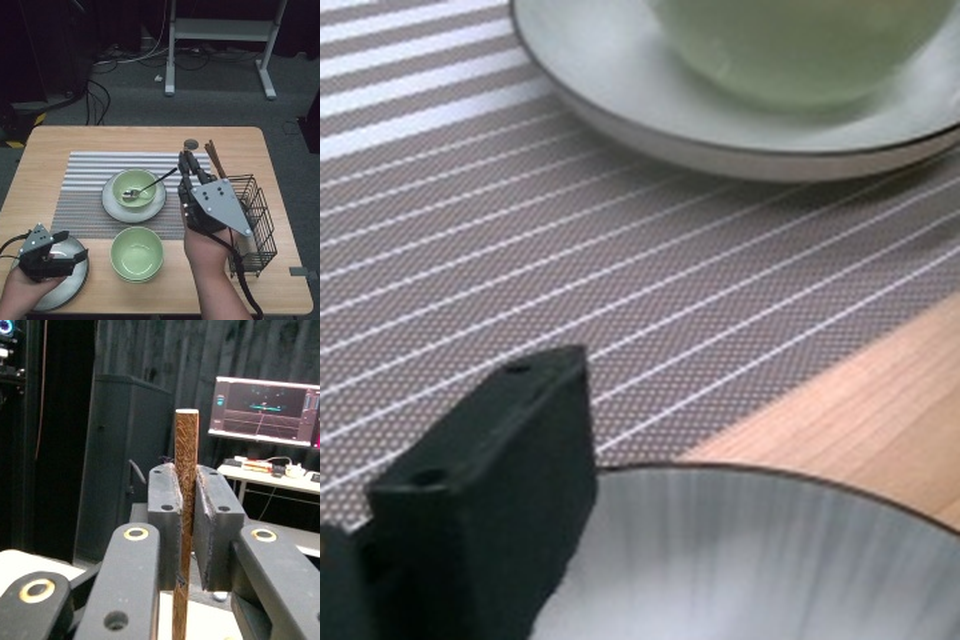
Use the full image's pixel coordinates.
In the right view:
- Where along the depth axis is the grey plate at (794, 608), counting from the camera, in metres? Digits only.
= 0.126
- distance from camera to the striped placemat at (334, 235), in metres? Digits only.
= 0.226
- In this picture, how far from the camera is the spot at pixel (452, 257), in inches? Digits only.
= 8.6
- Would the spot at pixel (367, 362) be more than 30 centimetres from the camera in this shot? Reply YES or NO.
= NO.
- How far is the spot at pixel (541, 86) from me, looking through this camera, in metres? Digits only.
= 0.275
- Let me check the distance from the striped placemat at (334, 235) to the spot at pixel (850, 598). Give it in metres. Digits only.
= 0.177
